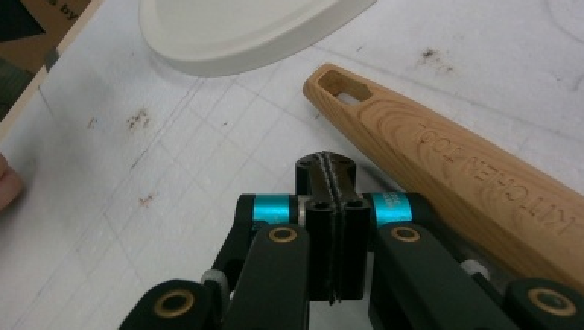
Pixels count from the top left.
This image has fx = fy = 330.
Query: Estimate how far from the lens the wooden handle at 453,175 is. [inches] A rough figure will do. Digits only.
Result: 3
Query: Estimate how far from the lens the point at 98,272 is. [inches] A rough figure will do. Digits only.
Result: 6
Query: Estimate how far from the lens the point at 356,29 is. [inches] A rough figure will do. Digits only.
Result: 5
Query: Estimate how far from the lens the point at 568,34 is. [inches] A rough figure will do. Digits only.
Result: 4
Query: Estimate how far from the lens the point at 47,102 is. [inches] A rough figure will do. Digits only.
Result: 11
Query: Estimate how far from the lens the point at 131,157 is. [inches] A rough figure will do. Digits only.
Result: 7
